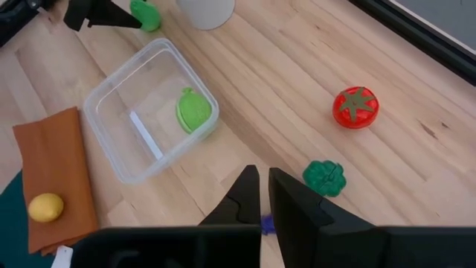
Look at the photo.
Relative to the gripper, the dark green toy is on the right.
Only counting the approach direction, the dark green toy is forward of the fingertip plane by one hundred fifty millimetres.
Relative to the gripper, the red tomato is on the right.
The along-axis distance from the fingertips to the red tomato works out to one hundred ninety-seven millimetres.
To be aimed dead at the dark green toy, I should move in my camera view down.
